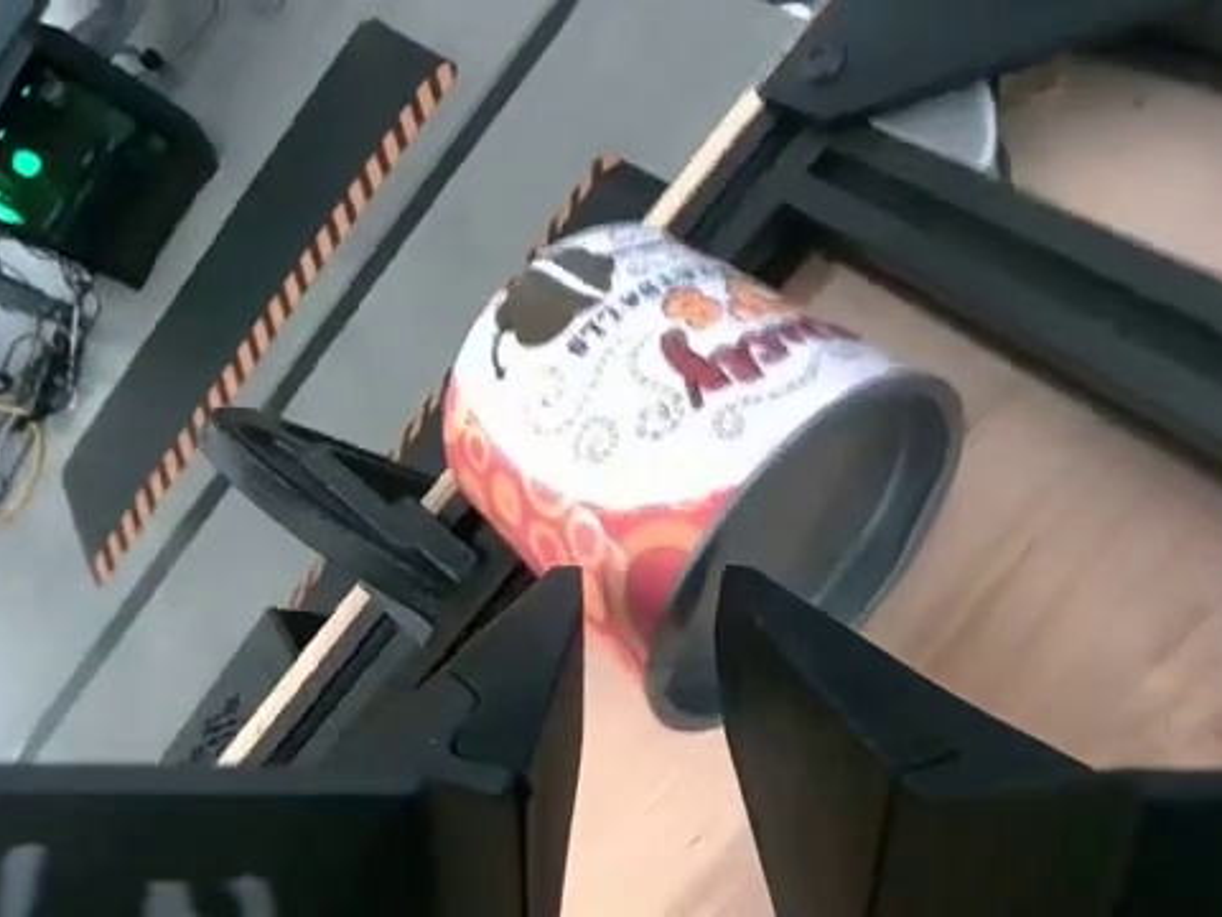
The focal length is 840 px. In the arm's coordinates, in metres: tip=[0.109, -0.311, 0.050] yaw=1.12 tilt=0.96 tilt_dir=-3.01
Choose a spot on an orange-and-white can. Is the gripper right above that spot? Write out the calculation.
Orange-and-white can: at (678, 436)
Going straight down, the gripper lands at: (656, 609)
Error right in the image ≈ 0.011 m
Error up in the image ≈ 0.019 m
Image right, in the arm's axes = (cos(yaw), sin(yaw)) = (cos(1.12), sin(1.12)) = (0.436, 0.900)
Image up, in the arm's axes = (-sin(yaw), cos(yaw)) = (-0.900, 0.436)
Move = error right × image right + error up × image up = 0.011 × (0.436, 0.900) + 0.019 × (-0.900, 0.436) = (-0.012, 0.018) m
New position = tip + move = (0.109, -0.311) + (-0.012, 0.018) = (0.097, -0.293) m
Length of the move = √((-0.012)² + 0.018²) = 0.022 m
Lined up (within 0.02 m)? 0.022 ≥ 0.02, so no
